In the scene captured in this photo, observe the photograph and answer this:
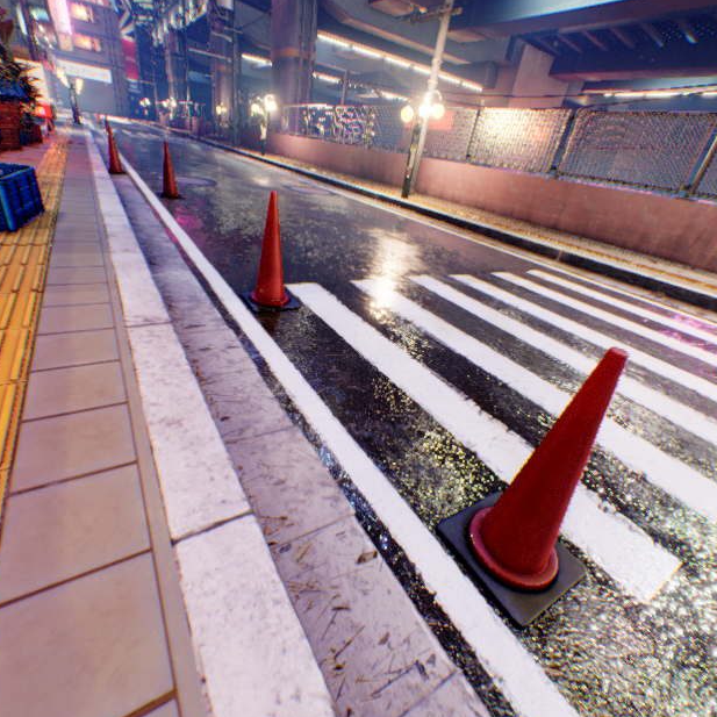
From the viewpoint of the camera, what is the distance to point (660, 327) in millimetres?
4089

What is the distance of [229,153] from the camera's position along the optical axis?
19073mm

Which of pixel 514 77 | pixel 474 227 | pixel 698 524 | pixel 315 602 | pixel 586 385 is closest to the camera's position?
pixel 586 385

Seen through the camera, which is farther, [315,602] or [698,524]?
[698,524]

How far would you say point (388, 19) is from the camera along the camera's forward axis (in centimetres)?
2132

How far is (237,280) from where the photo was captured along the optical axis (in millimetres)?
3413

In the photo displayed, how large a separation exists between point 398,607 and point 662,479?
159cm

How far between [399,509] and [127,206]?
5.88 m

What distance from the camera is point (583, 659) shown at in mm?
1111

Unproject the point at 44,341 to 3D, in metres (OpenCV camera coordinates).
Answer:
(-1.49, -0.08, 1.74)

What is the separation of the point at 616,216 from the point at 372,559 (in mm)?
8502

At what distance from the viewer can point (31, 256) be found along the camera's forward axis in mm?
2624

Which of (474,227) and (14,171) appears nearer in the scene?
(14,171)

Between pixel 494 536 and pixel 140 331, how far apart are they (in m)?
1.90

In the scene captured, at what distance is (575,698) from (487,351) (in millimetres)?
2140

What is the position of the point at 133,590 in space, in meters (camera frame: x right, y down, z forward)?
(-0.54, 0.56, 0.89)

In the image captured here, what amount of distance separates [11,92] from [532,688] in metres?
11.0

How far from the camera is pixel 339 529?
4.41 feet

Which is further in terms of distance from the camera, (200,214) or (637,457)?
(200,214)

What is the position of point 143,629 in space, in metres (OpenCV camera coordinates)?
(-0.48, 0.61, 0.83)

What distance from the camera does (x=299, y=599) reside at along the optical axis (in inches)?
43.9

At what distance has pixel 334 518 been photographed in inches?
54.3

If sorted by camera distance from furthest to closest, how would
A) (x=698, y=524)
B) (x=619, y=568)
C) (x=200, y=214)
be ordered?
(x=200, y=214), (x=698, y=524), (x=619, y=568)
